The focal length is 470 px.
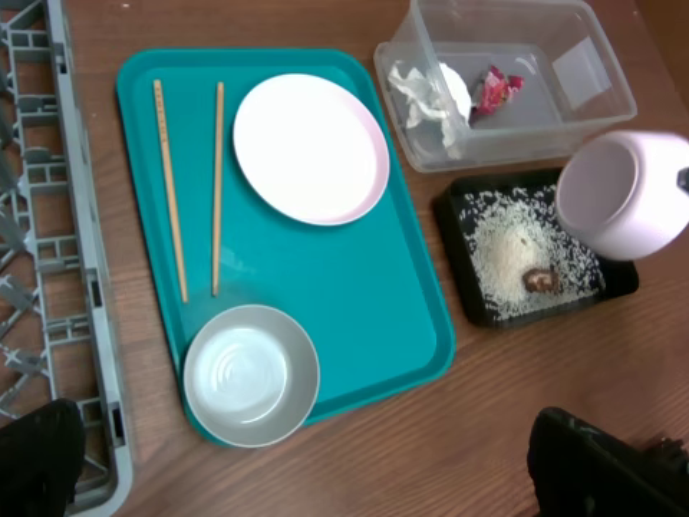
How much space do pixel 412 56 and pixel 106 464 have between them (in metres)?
0.525

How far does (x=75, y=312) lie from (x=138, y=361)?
70 millimetres

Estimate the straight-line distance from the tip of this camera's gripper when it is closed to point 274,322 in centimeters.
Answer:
34.1

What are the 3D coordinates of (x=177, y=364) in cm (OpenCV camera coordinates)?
(-14.9, 9.4, 40.4)

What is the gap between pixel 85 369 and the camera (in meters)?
0.380

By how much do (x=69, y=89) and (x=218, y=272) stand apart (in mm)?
203

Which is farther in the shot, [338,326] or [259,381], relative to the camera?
[338,326]

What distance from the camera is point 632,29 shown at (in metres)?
0.925

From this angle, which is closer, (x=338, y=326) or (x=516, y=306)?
(x=338, y=326)

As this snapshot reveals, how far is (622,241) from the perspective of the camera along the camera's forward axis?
1.368 feet

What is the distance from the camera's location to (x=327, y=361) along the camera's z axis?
480mm

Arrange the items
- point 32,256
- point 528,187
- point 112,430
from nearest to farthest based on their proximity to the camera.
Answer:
point 112,430
point 32,256
point 528,187

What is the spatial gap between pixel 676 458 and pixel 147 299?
68.1 centimetres

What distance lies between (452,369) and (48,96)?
0.503 m

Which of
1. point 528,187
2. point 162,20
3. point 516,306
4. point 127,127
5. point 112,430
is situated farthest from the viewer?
point 528,187

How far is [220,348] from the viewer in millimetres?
428

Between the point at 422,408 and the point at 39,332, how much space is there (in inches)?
15.03

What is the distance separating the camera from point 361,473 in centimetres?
46.4

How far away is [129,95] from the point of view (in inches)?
18.22

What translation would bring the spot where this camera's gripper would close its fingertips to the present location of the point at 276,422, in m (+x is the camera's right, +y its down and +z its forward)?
(-0.054, 0.114, 0.322)

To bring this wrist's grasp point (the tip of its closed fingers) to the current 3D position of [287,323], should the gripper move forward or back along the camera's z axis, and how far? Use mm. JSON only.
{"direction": "forward", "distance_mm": 334}

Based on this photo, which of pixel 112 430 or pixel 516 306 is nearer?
pixel 112 430

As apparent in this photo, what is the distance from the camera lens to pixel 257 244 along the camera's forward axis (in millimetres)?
482

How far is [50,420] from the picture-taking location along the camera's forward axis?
80mm

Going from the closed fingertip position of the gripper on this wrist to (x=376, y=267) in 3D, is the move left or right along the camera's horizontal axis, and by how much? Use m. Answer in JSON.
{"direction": "right", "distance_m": 0.044}

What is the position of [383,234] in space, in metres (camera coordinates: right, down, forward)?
(0.045, -0.028, 0.551)

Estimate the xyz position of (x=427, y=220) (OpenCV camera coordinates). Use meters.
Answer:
(0.100, -0.047, 0.585)
